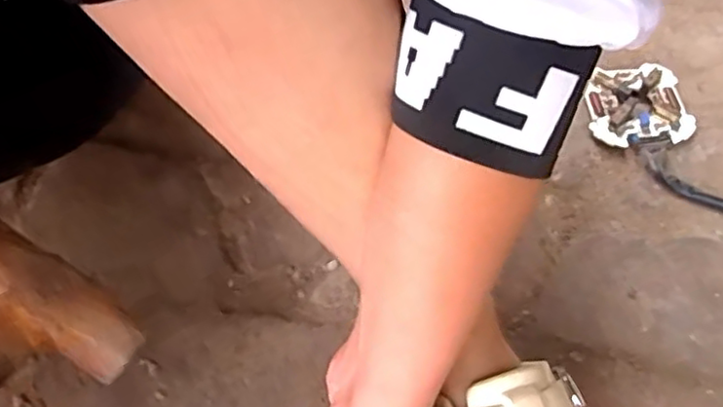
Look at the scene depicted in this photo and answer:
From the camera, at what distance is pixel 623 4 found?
0.203 metres

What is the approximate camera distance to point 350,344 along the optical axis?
0.292m

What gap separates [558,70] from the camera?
225 millimetres

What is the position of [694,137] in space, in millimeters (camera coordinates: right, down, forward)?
(278, -56, 530)

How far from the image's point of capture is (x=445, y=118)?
23.5 centimetres

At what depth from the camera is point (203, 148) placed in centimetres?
57.4

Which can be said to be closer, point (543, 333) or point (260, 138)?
point (260, 138)

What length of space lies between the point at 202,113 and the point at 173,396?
0.904 ft

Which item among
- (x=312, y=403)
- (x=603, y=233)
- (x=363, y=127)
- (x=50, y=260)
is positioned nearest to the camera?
(x=363, y=127)

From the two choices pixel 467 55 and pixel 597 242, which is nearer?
pixel 467 55

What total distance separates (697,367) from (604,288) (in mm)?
85

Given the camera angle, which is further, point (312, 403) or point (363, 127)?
point (312, 403)

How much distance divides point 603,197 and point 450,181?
329 mm

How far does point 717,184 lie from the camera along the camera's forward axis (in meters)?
0.511

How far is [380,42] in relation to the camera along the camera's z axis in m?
0.244

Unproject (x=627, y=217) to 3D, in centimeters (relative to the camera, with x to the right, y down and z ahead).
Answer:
(21.2, 1.1, 50.9)

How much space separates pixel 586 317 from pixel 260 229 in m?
0.261

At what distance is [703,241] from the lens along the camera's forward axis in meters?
0.489

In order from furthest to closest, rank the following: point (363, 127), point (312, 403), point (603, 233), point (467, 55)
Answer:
point (603, 233)
point (312, 403)
point (363, 127)
point (467, 55)

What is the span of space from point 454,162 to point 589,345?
287 mm

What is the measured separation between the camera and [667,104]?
543 millimetres

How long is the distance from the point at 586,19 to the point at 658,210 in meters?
0.347

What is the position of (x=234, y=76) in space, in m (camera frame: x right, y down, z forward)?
(-0.043, -0.044, 0.241)
